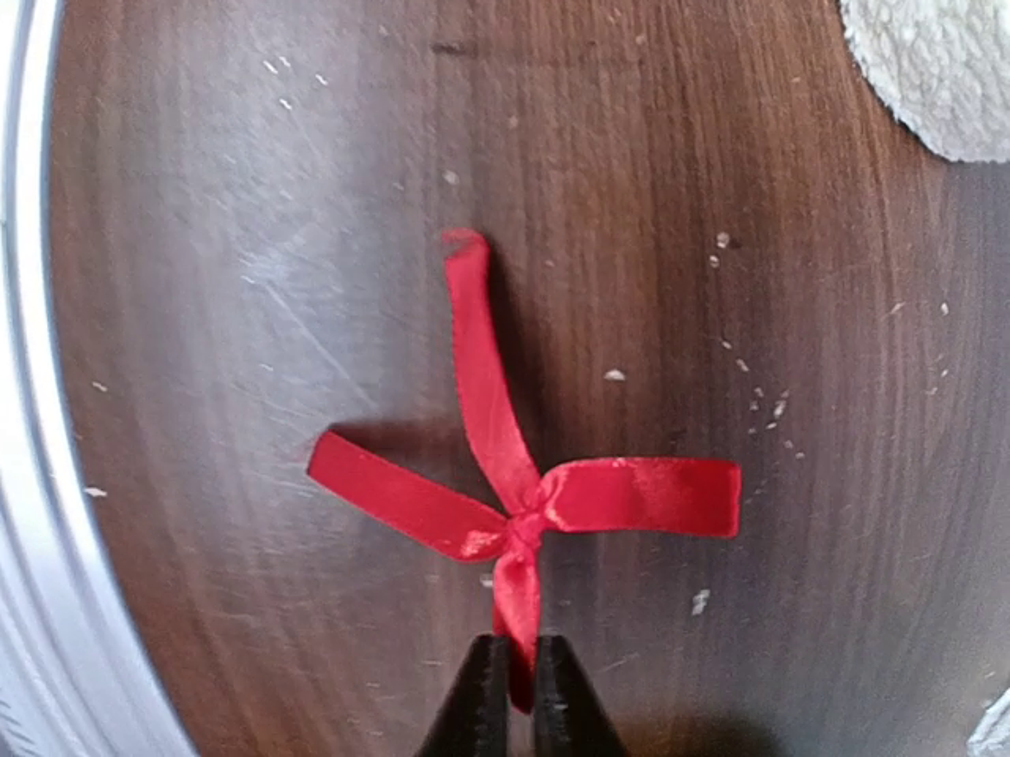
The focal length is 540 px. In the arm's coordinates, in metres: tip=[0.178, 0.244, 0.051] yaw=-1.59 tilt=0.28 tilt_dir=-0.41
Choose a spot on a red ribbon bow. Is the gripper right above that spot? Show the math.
Red ribbon bow: pixel (671, 495)
Where the gripper would land: (502, 557)
Gap right in the image ≈ 0.027 m
Gap up in the image ≈ 0.033 m
Image right, in the arm's axes = (cos(yaw), sin(yaw)) = (cos(-1.59), sin(-1.59)) = (-0.019, -1.000)
Image up, in the arm's axes = (-sin(yaw), cos(yaw)) = (1.000, -0.019)
Move = gap right · image right + gap up · image up = 0.027 · (-0.019, -1.000) + 0.033 · (1.000, -0.019) = (0.032, -0.028) m
Target = tip + move = (0.178, 0.244) + (0.032, -0.028) = (0.210, 0.216) m
Length of the move = √(0.032² + (-0.028)²) = 0.043 m
Lined up (within 0.02 m)? 0.043 ≥ 0.02, so no
